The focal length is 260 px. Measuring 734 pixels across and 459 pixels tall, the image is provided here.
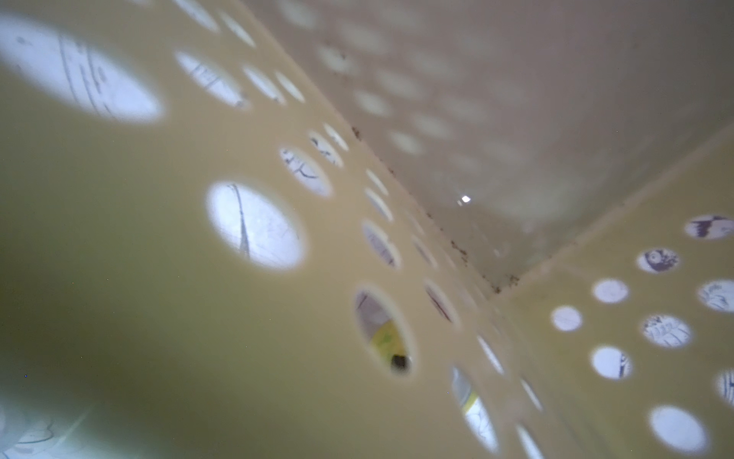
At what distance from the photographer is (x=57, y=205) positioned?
27 mm

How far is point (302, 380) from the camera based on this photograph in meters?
0.04

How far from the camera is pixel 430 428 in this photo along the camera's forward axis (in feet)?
0.20
